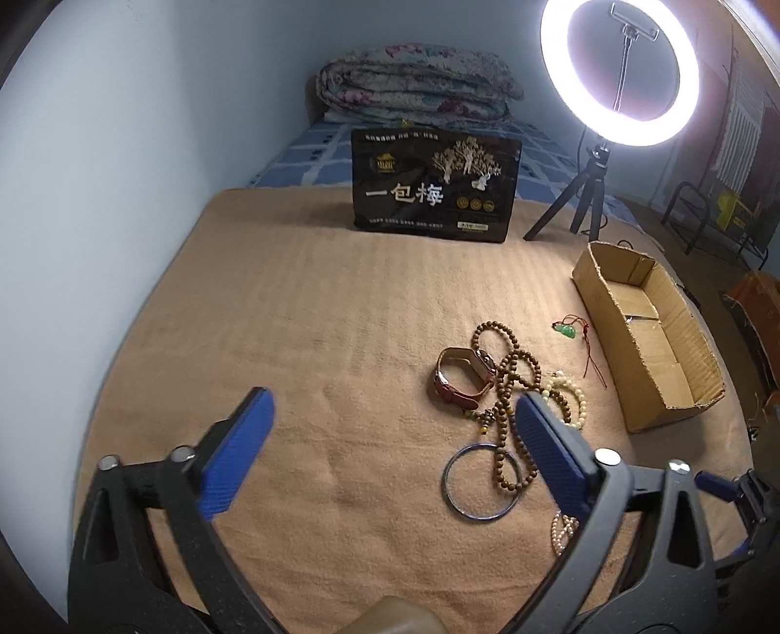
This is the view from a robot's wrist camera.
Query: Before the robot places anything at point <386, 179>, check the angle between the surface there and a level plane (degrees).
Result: around 79 deg
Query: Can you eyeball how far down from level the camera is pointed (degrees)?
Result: around 51 deg
